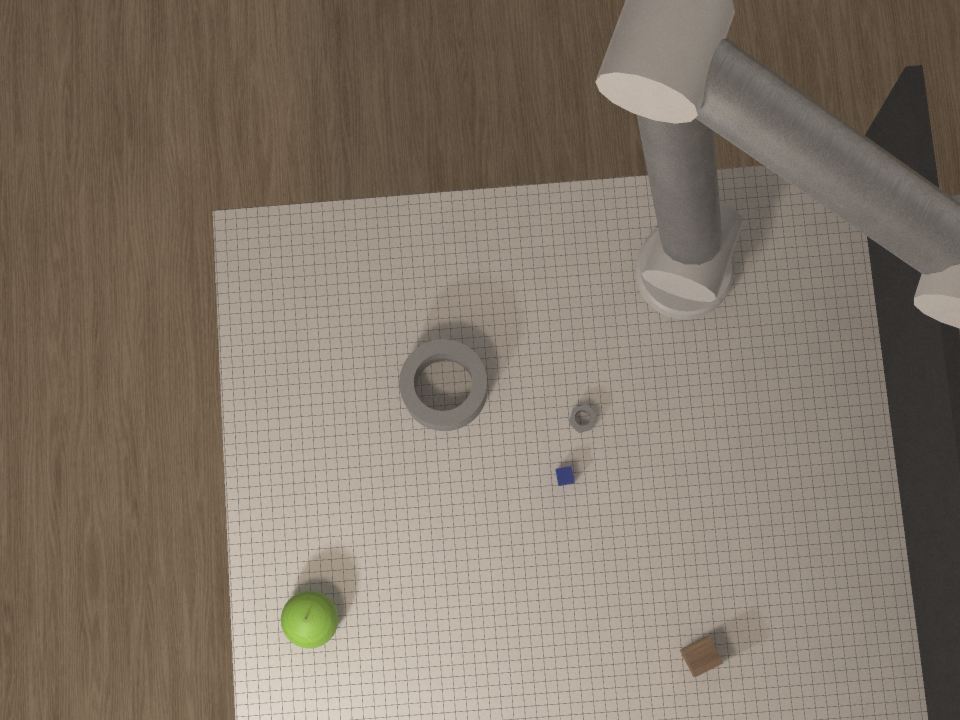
Q: Distance of the nut at 586,410 from the lens?
A: approx. 2.18 m
Q: Is the spot at pixel 675,30 farther from the camera than the block at 564,476, or is it the other way around?
A: the block at 564,476
Q: Let me check the distance from the cube at 701,656 to the spot at pixel 683,353.
A: approx. 0.40 m
